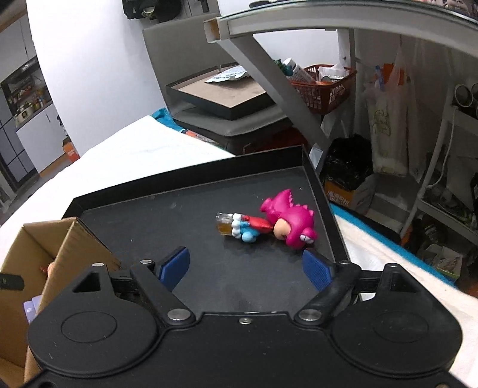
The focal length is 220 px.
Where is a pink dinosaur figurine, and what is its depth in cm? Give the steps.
Pixel: (283, 223)
Edge pixels: (273, 230), (309, 209)
Size in the image = √((309 - 273)² + (230 - 209)²) = 42 px
Physical size ≈ 3.9 cm
Depth = focal length · physical size / size in the image = 220 · 3.9 / 42 = 20.4 cm
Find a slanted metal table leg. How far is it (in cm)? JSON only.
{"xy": [269, 77], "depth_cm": 34.2}
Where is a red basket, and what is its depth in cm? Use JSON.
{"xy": [325, 86], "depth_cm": 39.1}
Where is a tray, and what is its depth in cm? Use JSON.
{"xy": [179, 214], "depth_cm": 27.1}
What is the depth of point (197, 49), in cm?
70.6
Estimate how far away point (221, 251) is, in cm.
22.1
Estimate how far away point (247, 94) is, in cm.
59.1
